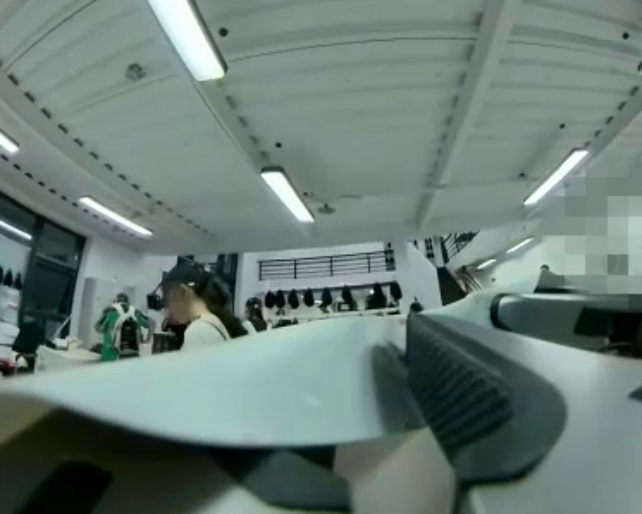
the point at (x=577, y=12) camera distance: 65 cm
the point at (x=463, y=14) camera distance: 94 cm
the point at (x=565, y=24) camera distance: 76 cm
